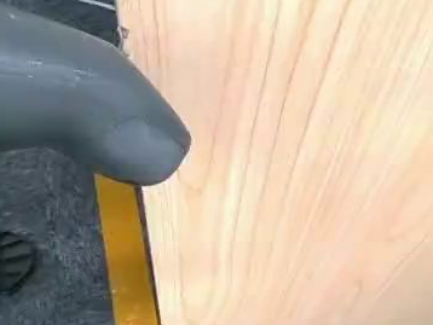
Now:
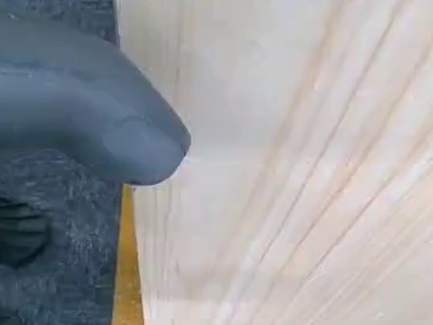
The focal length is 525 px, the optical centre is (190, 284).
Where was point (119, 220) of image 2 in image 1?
[100, 229]
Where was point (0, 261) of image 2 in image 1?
out of view
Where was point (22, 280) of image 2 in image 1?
[19, 305]
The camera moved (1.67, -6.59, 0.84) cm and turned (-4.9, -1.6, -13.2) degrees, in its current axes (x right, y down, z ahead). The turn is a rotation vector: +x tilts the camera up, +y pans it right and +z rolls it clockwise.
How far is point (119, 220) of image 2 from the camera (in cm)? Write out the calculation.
Match in image 1: (100, 229)
Lens distortion: small
Without the rotation = (100, 229) rotated by (4.9, 1.6, 13.2) degrees = (134, 166)
Shift in y = 166 - 220 = -54 px
Pixels from centre = 166 - 284 = -118 px
Depth = (focal length · move down - pixels from centre · move ahead) / shift = (525 · (-6.59) - (-118) · 0.84) / (-54) = (-3459.75 - (-99.12)) / (-54) = -3360.63 / (-54) = 62.2 cm
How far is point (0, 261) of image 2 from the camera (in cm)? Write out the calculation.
Match in image 1: out of view, so can't triangulate
Depth ≈ 58.2 cm
